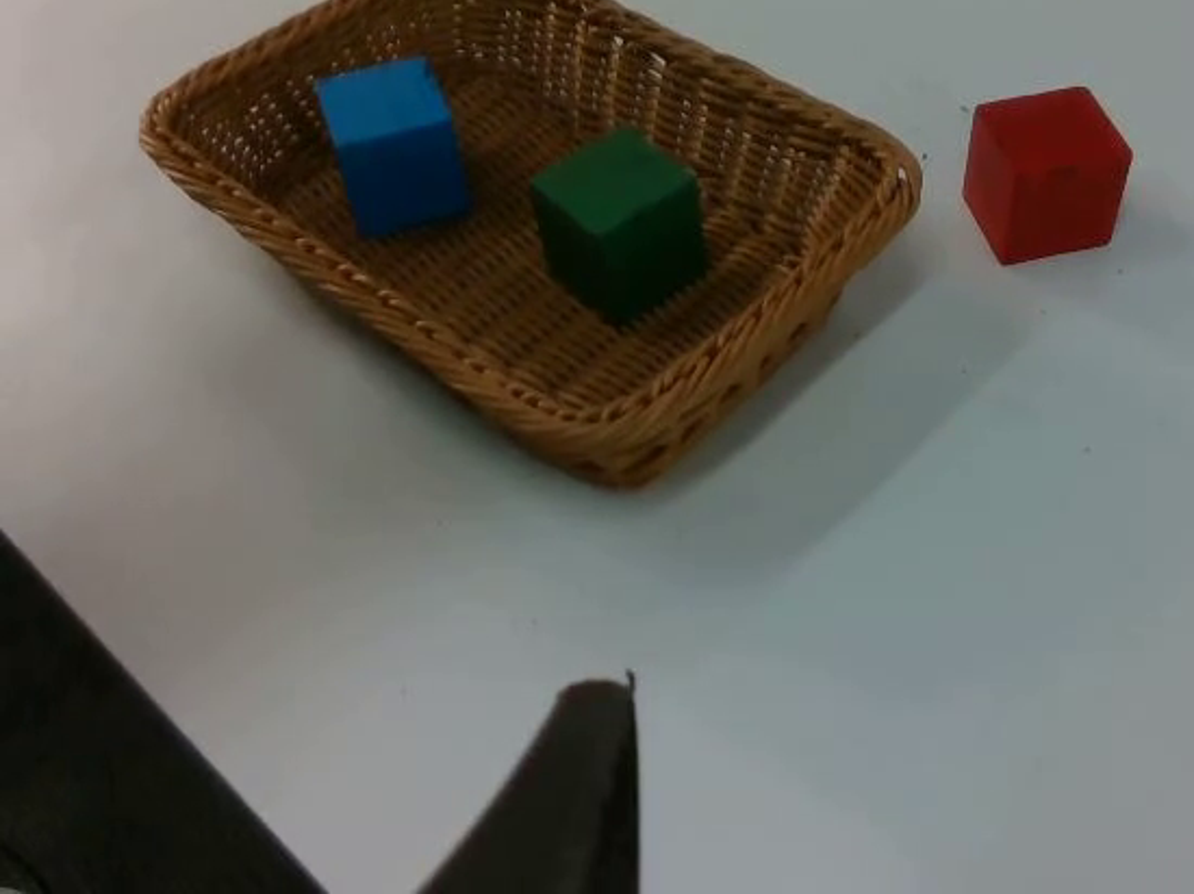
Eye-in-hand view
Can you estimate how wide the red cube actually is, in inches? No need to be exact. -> ~3 in.
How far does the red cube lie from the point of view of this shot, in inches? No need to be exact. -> ~21 in.
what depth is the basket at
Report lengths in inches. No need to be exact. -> ~18 in.
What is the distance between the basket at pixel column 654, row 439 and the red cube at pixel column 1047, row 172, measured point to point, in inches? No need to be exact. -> ~8 in.
